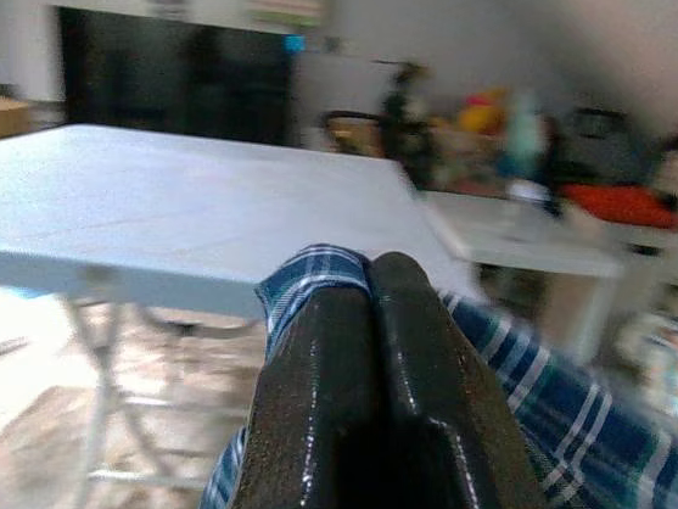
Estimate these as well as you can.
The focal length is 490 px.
(1) Can you tell if pixel (223, 286) is more than 8 inches away from the camera? (Y/N)
Solution: Y
(2) Can you tell if pixel (332, 174) is more than 20 inches away from the camera? (Y/N)
Solution: Y
(3) Can you tell if pixel (608, 446) is more than 2 inches away from the camera? (Y/N)
Solution: Y
